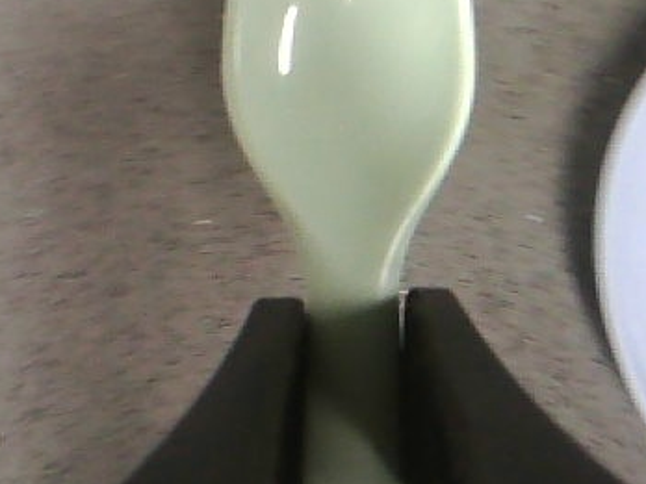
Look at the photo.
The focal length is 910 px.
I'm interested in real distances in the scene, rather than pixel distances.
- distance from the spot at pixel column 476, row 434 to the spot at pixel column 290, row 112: 6 centimetres
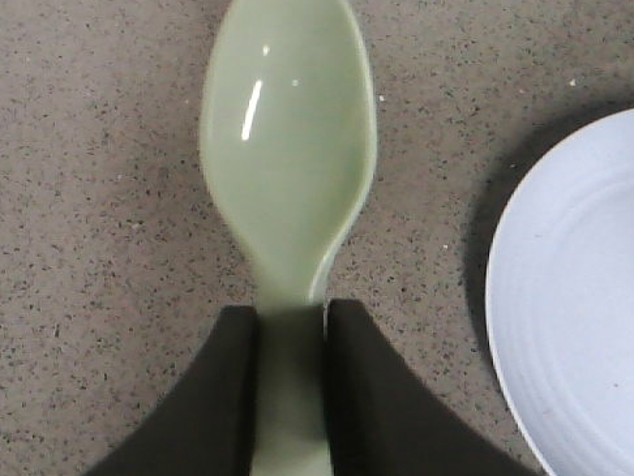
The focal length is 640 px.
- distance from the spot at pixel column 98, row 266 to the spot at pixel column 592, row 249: 26 centimetres
